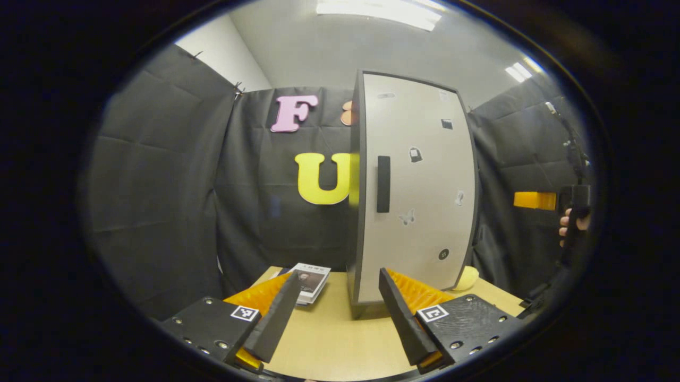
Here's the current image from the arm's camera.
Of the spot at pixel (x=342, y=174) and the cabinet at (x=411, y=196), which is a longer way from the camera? The spot at pixel (x=342, y=174) is the more distant one.
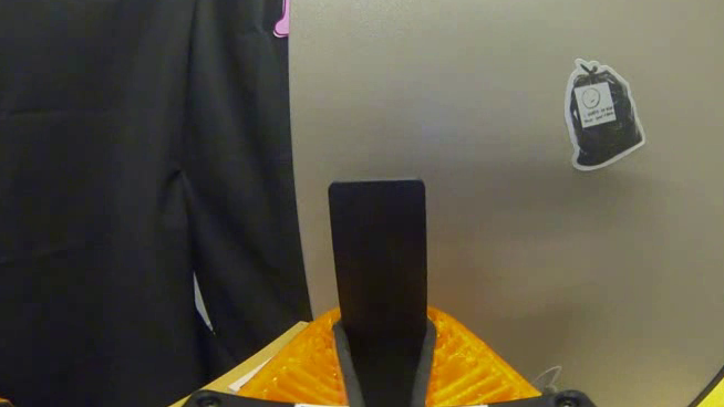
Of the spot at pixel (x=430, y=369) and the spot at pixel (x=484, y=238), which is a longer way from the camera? The spot at pixel (x=484, y=238) is the more distant one.
